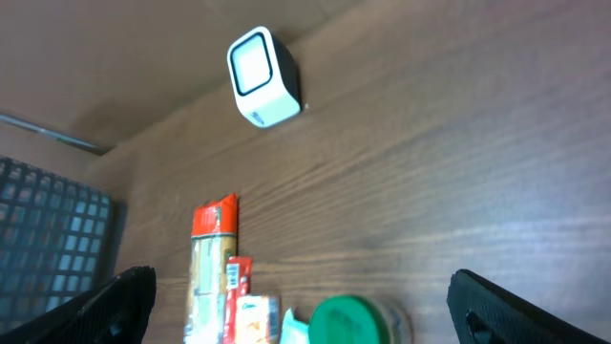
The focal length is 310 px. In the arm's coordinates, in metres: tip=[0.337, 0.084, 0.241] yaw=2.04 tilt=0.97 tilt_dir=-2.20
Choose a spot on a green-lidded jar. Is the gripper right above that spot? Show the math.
Green-lidded jar: pixel (355, 319)
Where the gripper would land: (449, 296)
Error right in the picture ≈ -0.060 m
Error up in the picture ≈ -0.018 m
Picture right, in the arm's axes = (cos(yaw), sin(yaw)) = (cos(2.04), sin(2.04)) = (-0.452, 0.892)
Picture up, in the arm's axes = (-sin(yaw), cos(yaw)) = (-0.892, -0.452)
Move = error right * picture right + error up * picture up = -0.060 * (-0.452, 0.892) + (-0.018) * (-0.892, -0.452) = (0.043, -0.045) m
Goal = tip + move = (0.337, 0.084) + (0.043, -0.045) = (0.380, 0.039) m
Distance to move = sqrt(0.043^2 + (-0.045)^2) = 0.062 m
Lined up (within 0.02 m)? 0.062 >= 0.02, so no
